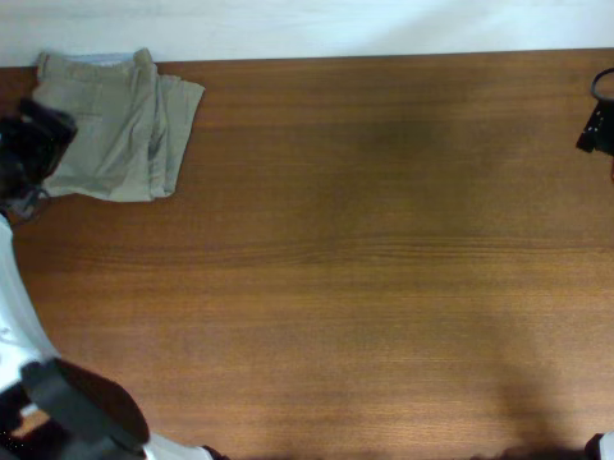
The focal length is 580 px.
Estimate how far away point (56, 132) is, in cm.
67.9
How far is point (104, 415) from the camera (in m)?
0.45
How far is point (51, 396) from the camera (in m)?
0.42
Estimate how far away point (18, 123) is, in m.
0.65
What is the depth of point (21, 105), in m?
0.67
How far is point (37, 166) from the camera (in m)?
0.67
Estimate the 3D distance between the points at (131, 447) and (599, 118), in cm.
61.1
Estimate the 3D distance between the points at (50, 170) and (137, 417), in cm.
34.7
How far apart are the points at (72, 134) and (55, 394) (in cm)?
37.3
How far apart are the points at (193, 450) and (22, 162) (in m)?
0.37
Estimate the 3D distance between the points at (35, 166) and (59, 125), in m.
0.05
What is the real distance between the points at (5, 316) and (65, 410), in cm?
8.8
